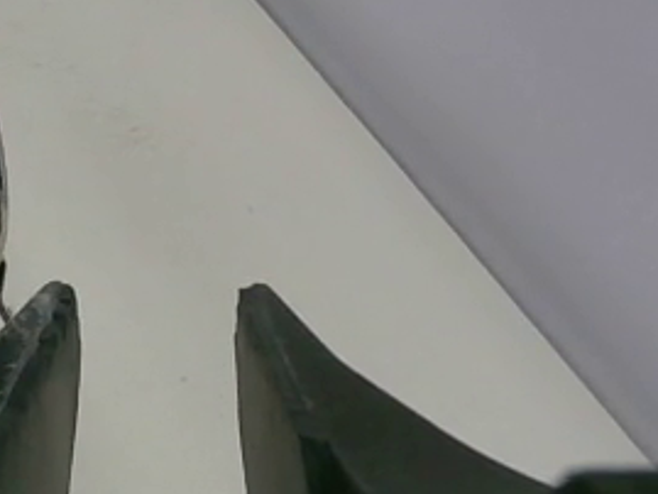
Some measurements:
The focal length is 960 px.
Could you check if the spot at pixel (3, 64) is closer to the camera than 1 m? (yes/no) Yes.
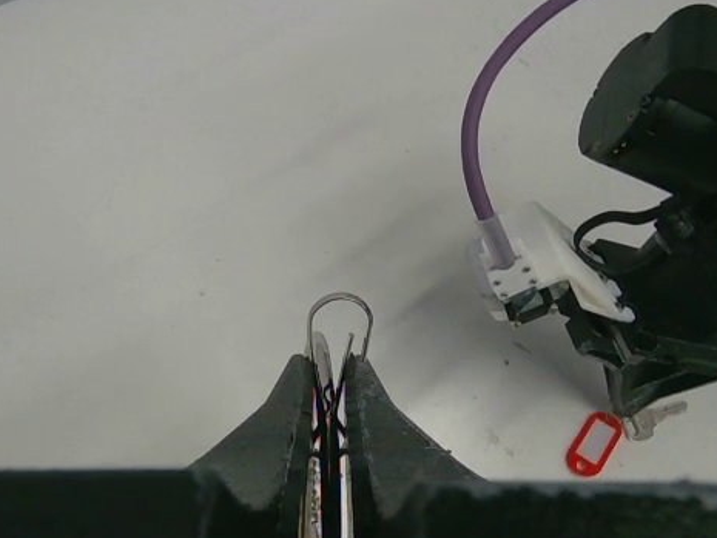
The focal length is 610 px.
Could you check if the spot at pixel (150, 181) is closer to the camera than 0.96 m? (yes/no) Yes.
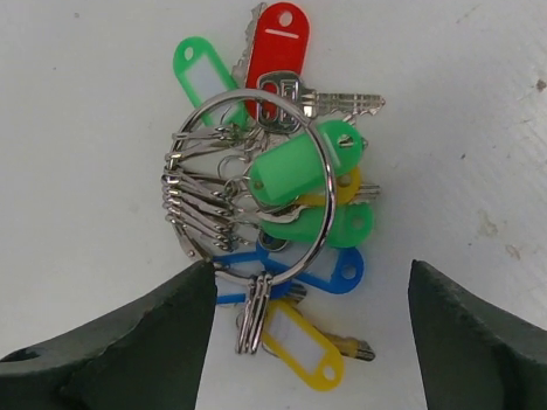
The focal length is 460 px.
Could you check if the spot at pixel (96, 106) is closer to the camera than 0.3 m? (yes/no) Yes.
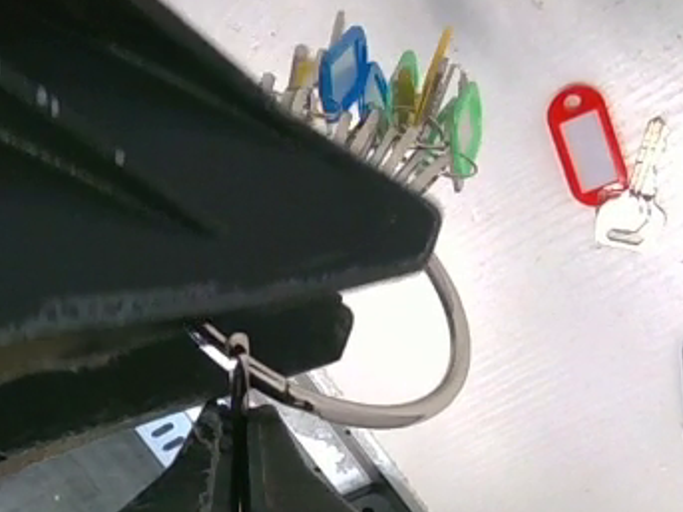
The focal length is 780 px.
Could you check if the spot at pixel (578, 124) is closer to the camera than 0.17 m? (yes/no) No.
